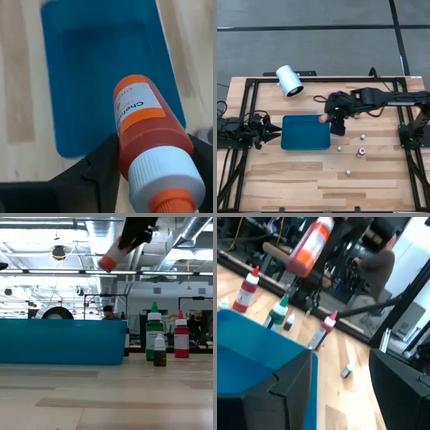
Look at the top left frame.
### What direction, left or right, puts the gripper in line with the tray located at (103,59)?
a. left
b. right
a

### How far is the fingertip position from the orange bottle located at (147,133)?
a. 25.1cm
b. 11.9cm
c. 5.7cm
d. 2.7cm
d

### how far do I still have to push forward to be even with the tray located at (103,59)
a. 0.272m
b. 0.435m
a

